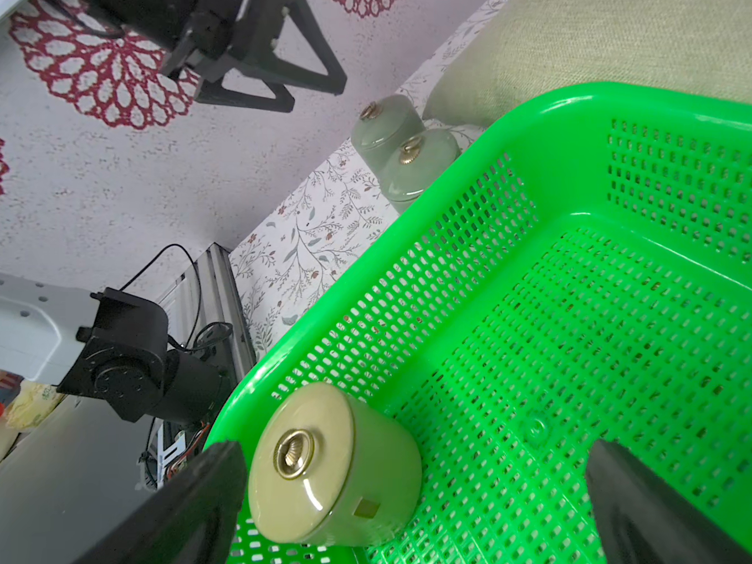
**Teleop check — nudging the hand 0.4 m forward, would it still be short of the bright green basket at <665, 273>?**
No

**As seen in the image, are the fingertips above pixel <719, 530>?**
Yes

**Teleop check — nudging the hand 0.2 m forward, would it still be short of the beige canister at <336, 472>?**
No

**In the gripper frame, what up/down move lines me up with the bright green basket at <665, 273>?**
Down: 0.041 m

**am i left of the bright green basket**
Yes

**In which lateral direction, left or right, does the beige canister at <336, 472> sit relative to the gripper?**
Left

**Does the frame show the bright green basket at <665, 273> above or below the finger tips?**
Above

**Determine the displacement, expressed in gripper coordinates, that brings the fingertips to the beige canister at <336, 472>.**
Left: 0.043 m / down: 0.099 m / forward: 0.067 m

